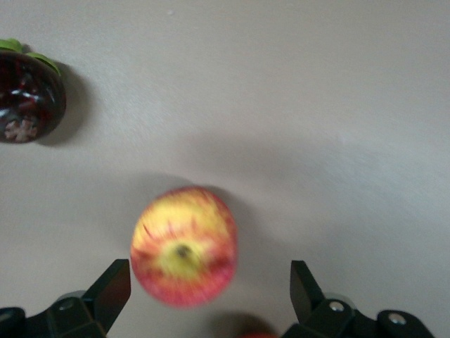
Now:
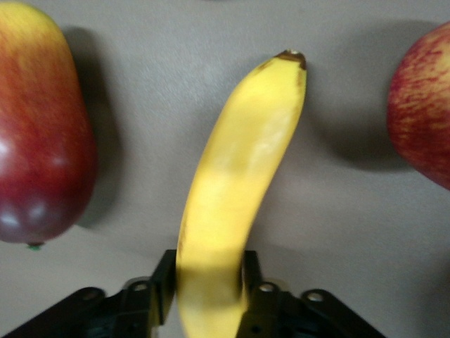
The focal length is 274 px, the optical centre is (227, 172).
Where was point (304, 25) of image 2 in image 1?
[107, 170]
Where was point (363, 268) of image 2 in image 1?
[151, 325]
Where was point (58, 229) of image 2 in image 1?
out of view
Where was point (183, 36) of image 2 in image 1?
[26, 167]
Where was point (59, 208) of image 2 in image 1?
out of view
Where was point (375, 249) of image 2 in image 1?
[158, 312]
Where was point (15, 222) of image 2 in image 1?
out of view
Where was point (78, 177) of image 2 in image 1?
out of view
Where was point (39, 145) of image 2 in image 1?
out of view
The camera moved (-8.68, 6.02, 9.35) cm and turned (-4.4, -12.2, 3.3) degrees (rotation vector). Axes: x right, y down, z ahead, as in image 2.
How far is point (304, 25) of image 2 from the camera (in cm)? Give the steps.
Match in image 1: (107, 170)
Lens distortion: small
Corrected for the turn = (107, 170) rotated by (4.4, 12.2, -3.3) degrees = (171, 155)
Disparity in x = 171 - 304 = -133 px
Pixels from centre = 171 - 227 = -56 px
Depth = (focal length × move right - pixels from centre × move ahead) / disparity = (274 × (-8.68) - (-56) × 9.35) / (-133) = (-2378.32 - (-523.6)) / (-133) = -1854.72 / (-133) = 13.9 cm
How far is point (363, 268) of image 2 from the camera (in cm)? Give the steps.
Match in image 1: (151, 325)
Lens distortion: small
Corrected for the turn = (151, 325) rotated by (4.4, 12.2, -3.3) degrees = (221, 296)
Disparity in x = 221 - 363 = -142 px
Pixels from centre = 221 - 227 = -6 px
Depth = (focal length × move right - pixels from centre × move ahead) / disparity = (274 × (-8.68) - (-6) × 9.35) / (-142) = (-2378.32 - (-56.1)) / (-142) = -2322.22 / (-142) = 16.4 cm
